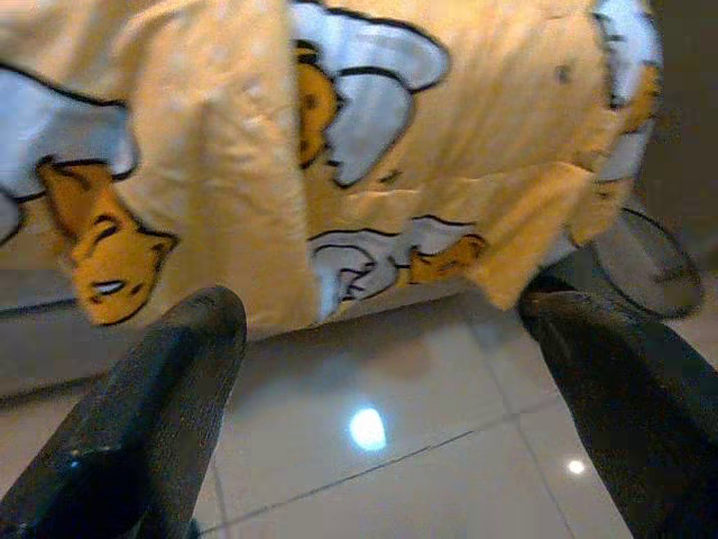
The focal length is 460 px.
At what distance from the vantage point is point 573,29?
47.5cm

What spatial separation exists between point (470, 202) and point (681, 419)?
52.5cm

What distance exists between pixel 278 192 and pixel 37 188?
174mm

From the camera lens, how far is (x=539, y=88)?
1.585 feet

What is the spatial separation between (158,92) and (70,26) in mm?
60

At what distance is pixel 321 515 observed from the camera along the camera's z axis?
28.21 inches

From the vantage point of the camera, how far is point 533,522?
789mm

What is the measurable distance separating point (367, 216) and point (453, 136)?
4.91 inches

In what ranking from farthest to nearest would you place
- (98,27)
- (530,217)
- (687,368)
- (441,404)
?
1. (441,404)
2. (530,217)
3. (98,27)
4. (687,368)

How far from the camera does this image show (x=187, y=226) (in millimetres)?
373

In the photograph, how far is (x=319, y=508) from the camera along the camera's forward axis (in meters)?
0.72

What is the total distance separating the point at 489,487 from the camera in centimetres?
80.2

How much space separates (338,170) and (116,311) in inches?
9.27

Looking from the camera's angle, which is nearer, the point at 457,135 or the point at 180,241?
the point at 180,241

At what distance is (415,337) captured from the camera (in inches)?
35.49

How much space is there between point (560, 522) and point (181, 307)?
3.032ft

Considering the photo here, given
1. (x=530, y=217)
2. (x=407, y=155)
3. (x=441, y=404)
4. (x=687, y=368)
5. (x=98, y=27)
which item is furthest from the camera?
(x=441, y=404)

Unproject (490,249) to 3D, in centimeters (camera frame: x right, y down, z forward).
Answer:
(19.9, -2.7, 68.1)

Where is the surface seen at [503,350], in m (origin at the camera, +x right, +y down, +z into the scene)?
(0.301, 0.173, 0.944)

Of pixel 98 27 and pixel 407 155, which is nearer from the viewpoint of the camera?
pixel 98 27

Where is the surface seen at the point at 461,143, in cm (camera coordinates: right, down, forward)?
(11.2, -13.4, 48.9)

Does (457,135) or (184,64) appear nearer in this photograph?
(184,64)

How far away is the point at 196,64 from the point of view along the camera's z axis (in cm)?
30.8
